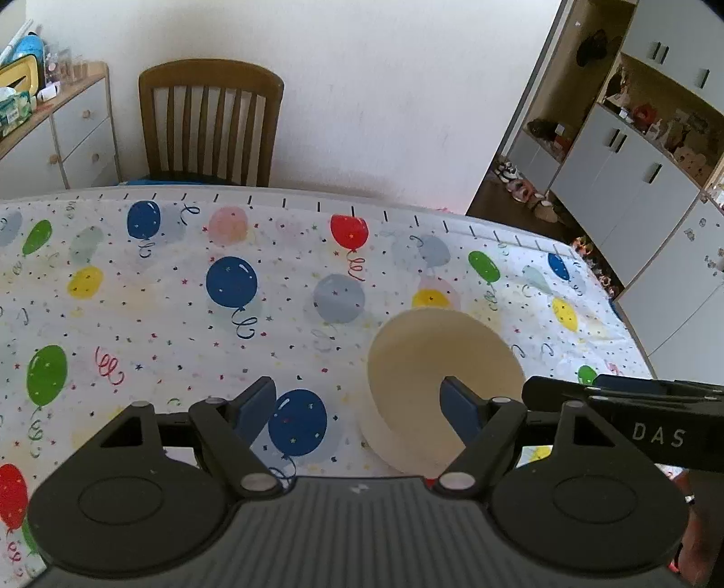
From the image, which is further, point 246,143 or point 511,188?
point 511,188

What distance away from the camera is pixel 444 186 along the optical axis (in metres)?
1.16

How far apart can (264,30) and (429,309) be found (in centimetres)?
88.9

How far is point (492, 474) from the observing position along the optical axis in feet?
0.20

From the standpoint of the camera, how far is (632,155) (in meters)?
1.41

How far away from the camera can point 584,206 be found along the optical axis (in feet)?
6.13

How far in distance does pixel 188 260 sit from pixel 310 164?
843 mm

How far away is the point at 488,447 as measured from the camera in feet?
0.23

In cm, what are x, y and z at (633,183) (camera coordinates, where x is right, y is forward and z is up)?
(166.2, 143.8, 71.1)

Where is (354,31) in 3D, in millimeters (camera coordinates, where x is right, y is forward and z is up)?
(-10, 695, 726)

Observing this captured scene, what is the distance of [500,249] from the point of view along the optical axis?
0.39 m

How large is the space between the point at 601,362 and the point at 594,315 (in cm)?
8.0

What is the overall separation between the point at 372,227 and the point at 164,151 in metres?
0.88

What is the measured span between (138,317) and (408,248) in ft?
0.87

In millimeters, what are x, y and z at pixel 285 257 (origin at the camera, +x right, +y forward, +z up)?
(-66, 302, 40)

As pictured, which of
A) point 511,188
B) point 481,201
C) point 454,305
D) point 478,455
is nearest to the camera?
point 478,455

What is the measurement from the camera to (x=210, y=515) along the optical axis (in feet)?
0.15

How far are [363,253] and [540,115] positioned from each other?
2.91 meters

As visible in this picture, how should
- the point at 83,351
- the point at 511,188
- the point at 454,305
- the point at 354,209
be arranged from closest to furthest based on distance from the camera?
1. the point at 83,351
2. the point at 454,305
3. the point at 354,209
4. the point at 511,188

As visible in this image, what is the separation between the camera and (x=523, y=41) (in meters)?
0.72

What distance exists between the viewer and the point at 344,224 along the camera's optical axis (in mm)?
341

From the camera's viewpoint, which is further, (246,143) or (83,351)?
(246,143)

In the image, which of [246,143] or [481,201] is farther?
[481,201]
